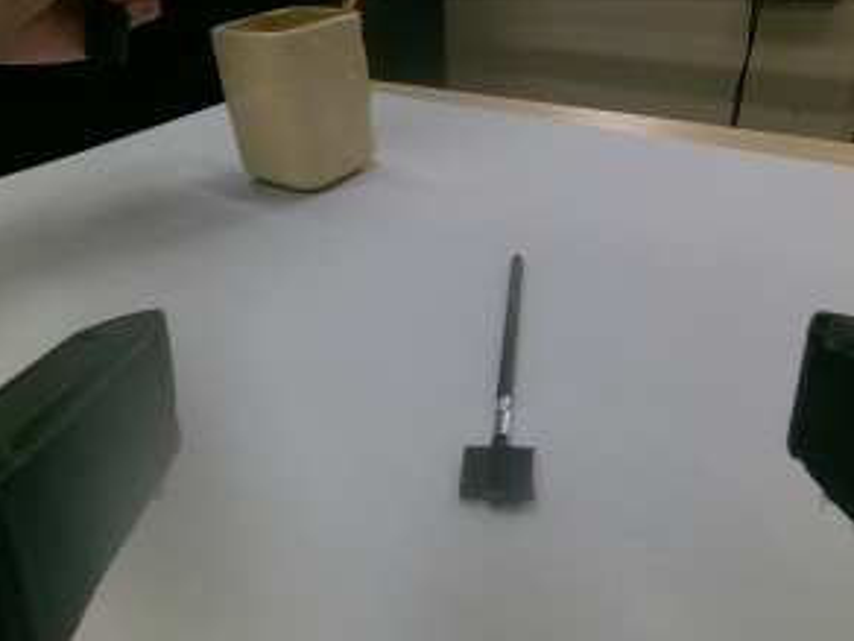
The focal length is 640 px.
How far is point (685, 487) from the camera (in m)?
0.210
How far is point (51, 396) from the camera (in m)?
0.064
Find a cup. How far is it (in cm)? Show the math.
Position in the image: (296, 98)
Endpoints: (230, 109), (366, 75)
Apparent size = √((366 - 230)² + (109 - 75)²) = 140 px
Real size ≈ 9.7 cm
Distance from the camera = focal length × real size / apparent size = 640 × 9.7 / 140 = 44.3 cm
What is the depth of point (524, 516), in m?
0.207
